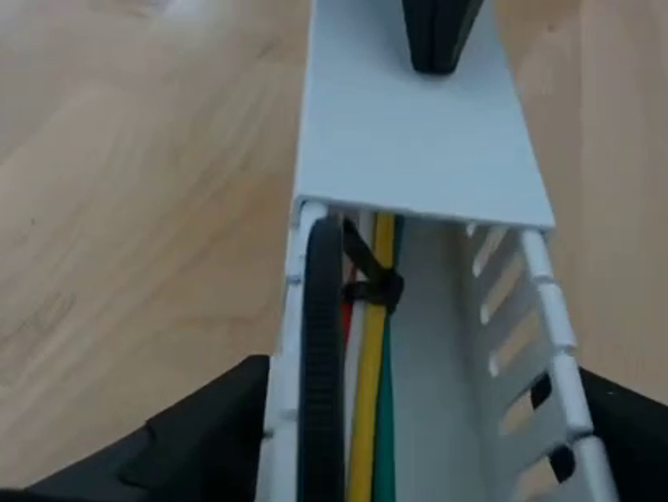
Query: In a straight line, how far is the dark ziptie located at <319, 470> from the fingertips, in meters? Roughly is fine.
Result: 0.05
